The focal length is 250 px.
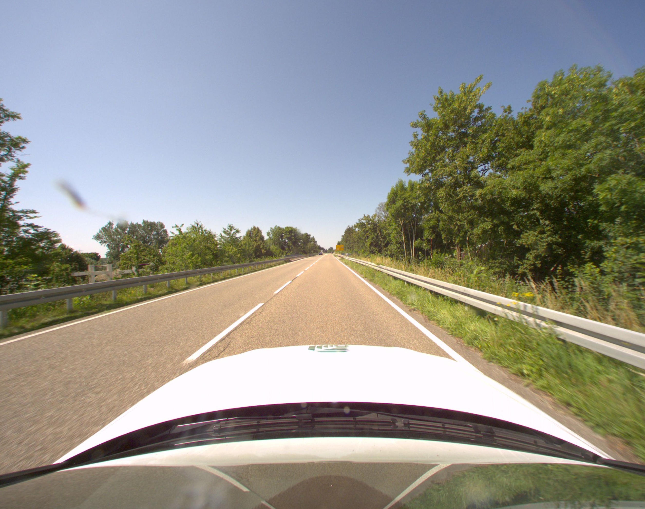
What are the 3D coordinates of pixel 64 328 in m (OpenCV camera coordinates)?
(-5.49, 1.56, 5.37)

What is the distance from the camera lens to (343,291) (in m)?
9.22

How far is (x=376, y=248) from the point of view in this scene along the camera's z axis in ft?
130

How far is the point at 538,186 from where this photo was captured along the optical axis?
9693 millimetres

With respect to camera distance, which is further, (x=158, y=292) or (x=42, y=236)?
(x=42, y=236)

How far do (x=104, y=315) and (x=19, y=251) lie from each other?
12.4 metres

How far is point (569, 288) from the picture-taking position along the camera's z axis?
6.23 metres

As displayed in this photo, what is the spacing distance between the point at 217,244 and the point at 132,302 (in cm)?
2156

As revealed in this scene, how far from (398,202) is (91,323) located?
22.1 m

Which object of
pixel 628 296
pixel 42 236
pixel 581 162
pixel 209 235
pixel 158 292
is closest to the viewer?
pixel 628 296

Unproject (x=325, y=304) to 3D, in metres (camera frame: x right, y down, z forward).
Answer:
(0.07, 1.42, 7.16)

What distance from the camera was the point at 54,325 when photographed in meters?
5.58

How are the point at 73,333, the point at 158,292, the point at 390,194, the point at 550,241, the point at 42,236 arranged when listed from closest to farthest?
the point at 73,333 < the point at 158,292 < the point at 550,241 < the point at 42,236 < the point at 390,194

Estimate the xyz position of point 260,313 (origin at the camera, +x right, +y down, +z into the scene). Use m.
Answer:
(-1.55, 1.47, 6.25)

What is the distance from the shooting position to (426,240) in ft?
84.0

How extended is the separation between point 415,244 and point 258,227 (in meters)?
52.9

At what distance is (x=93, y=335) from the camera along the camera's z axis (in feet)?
16.0

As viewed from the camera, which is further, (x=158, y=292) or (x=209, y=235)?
(x=209, y=235)

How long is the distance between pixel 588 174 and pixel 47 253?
26167 millimetres

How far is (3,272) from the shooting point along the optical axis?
1090 centimetres

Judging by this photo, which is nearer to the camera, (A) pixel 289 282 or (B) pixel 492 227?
(A) pixel 289 282

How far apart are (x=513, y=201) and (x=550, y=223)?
2100 millimetres

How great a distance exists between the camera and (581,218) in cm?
1040
